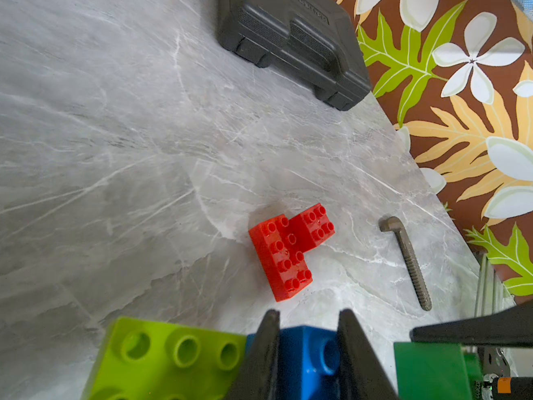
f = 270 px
Operator: Quick sanity check: is the lime-green brick at (163,366) closer than 20 mm to the end effector tips? True or false?
Robot: false
